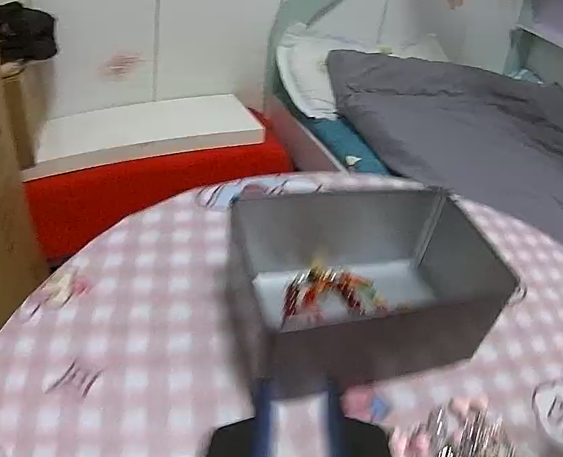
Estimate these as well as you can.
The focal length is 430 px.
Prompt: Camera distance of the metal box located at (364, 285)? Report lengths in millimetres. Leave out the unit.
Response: 277

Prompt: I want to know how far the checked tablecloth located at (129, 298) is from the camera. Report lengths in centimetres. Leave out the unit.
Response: 25.4

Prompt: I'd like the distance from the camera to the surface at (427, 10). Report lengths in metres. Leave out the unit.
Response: 1.424

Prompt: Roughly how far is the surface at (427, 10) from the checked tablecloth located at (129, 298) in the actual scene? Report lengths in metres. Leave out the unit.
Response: 1.603

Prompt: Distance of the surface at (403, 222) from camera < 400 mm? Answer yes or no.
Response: Yes

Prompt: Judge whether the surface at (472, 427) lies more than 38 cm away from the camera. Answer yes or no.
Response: No

